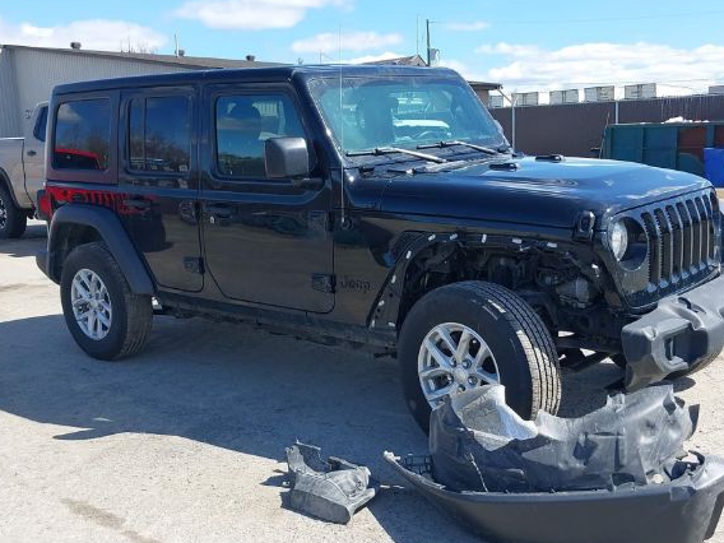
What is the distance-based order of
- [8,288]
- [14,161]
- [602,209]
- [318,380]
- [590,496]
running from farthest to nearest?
1. [14,161]
2. [8,288]
3. [318,380]
4. [602,209]
5. [590,496]

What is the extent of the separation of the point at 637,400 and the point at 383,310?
1608 millimetres

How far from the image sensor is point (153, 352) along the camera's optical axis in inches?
273

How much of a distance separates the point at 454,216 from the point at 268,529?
1.81 metres

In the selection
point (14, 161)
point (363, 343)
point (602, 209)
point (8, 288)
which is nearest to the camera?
point (602, 209)

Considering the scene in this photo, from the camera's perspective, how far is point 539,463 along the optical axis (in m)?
3.61

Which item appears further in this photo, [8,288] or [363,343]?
[8,288]

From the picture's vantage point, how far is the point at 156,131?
6062mm

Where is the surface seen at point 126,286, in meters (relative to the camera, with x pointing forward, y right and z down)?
(6.36, -1.73, 0.11)

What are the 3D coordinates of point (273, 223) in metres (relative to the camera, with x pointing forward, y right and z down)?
(5.31, -0.54, -0.29)

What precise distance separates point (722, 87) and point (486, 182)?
36.4 meters

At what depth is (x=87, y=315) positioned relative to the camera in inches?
267

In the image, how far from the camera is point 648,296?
4.37 metres

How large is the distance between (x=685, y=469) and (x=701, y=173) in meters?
19.9

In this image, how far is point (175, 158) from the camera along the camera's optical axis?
5.94m

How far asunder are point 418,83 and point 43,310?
5.00 metres

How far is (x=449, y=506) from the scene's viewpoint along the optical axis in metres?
3.78

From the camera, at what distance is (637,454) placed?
11.6 ft

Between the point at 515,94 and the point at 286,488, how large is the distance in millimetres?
33295

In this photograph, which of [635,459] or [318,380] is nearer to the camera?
[635,459]

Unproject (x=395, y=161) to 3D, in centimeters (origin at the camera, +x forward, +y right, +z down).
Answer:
(516, 20, -65)

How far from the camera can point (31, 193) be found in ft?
45.1

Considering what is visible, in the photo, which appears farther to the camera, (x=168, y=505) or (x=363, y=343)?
(x=363, y=343)
